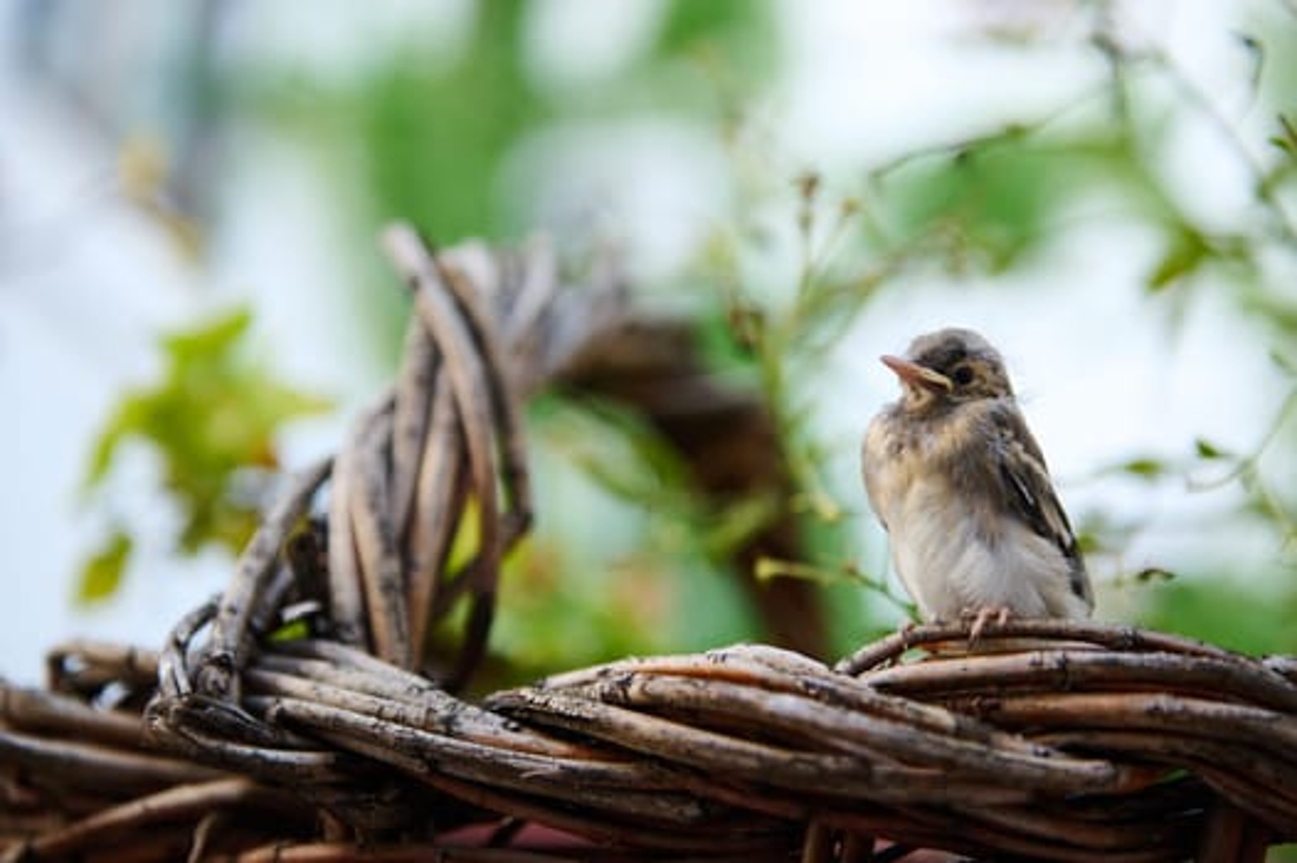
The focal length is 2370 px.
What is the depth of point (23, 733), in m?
0.588
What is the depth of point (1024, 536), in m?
0.552
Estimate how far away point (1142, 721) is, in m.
0.470
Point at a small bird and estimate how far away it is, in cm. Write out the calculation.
Pixel: (970, 491)
Edge pixels: (913, 341), (1017, 615)
Apparent size = sqrt((1017 - 913)**2 + (615 - 341)**2) = 293 px
Physical size ~ 6.9 cm
Depth = focal length * physical size / apparent size = 2370 * 6.9 / 293 = 55.8 cm
